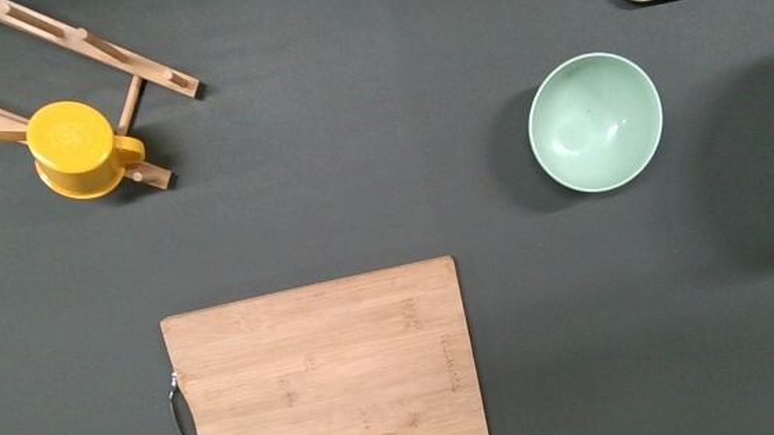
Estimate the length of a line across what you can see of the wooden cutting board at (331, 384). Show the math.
Physical size ≈ 32.6 cm
Edge pixels: (192, 415), (471, 354)
Size in pixels = √((471 − 192)² + (415 − 354)²) = 286 px
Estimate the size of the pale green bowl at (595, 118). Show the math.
Physical size ≈ 13.7 cm
Edge pixels: (595, 53), (595, 191)
Size in pixels = 191 − 53 = 138 px
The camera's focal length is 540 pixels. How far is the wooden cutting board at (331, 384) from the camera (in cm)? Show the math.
Depth = focal length × physical size / size in pixels = 540 × 32.6 / 286 = 61.6 cm
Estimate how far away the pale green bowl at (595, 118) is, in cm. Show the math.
Depth = focal length × physical size / size in pixels = 540 × 13.7 / 138 = 53.6 cm
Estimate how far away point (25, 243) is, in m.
0.582
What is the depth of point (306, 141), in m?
0.573
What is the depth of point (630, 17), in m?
0.562
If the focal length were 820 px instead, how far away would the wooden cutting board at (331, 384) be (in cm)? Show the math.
Depth = focal length × physical size / size in pixels = 820 × 32.6 / 286 = 93.5 cm
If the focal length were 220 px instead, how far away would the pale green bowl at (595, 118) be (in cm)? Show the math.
Depth = focal length × physical size / size in pixels = 220 × 13.7 / 138 = 21.8 cm
